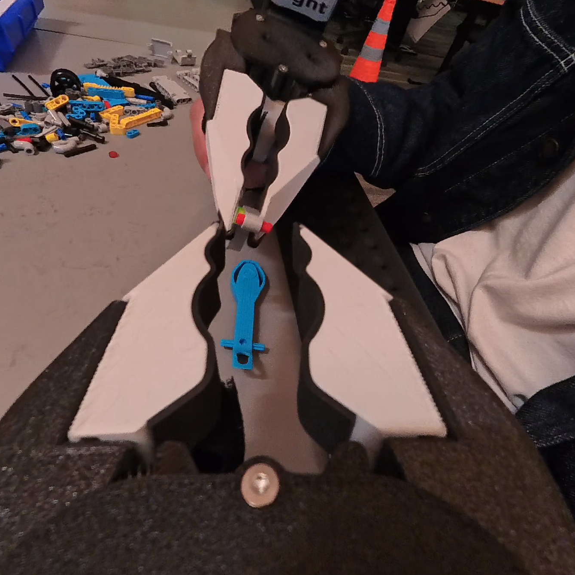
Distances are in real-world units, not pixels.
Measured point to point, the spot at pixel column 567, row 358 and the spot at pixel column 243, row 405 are 8.6 in apart.
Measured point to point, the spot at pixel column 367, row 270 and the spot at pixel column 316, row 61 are 5.8 in apart.
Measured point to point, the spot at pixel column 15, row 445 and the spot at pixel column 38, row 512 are 0.5 in apart.
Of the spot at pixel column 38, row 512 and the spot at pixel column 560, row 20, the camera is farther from the spot at pixel column 560, row 20.
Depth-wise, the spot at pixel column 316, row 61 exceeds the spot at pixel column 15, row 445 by 5.9 in.
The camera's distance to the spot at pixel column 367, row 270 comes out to 10.5 in.
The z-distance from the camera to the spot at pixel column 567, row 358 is 9.8 in.
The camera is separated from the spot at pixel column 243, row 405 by 8.0 in.
